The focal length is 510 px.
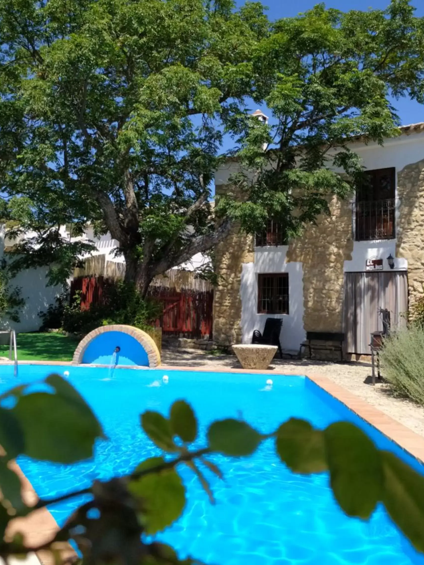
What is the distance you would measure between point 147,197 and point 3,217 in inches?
168

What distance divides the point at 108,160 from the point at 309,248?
649 centimetres

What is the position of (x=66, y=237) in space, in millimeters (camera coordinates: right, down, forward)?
(-6910, -2170, 23870)

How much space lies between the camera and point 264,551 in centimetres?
401

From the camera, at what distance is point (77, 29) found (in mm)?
12977

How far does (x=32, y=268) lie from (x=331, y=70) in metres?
12.7

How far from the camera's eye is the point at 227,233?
14414 millimetres

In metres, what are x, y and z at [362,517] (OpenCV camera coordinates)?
(0.11, 0.17, 0.38)

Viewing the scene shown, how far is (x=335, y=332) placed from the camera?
14.7m

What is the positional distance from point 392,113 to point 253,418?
1442cm

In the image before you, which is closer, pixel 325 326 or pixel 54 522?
pixel 54 522

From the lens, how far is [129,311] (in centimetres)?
1421

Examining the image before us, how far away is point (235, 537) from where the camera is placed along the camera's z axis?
4227 millimetres

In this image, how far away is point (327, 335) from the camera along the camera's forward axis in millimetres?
14633

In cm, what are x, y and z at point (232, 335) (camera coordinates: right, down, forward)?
(65, 172, 1656)

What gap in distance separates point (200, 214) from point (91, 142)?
3.77m

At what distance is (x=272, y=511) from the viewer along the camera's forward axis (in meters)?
4.71

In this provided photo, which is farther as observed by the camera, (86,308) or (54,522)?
(86,308)

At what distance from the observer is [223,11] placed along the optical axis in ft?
49.1

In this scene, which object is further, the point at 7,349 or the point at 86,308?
the point at 86,308

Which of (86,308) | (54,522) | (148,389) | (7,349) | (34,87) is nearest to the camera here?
(54,522)

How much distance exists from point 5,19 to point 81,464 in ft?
50.7

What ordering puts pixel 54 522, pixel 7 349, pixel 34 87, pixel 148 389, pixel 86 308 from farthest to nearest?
pixel 86 308 → pixel 7 349 → pixel 34 87 → pixel 148 389 → pixel 54 522
